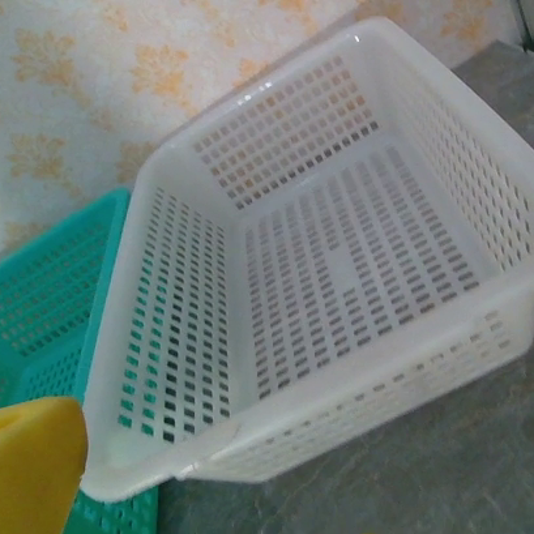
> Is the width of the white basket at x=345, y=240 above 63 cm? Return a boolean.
False
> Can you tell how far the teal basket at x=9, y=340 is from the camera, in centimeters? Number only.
51.9
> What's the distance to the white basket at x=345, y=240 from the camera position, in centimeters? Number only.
42.1
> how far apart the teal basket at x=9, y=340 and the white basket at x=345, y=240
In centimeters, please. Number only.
37.2
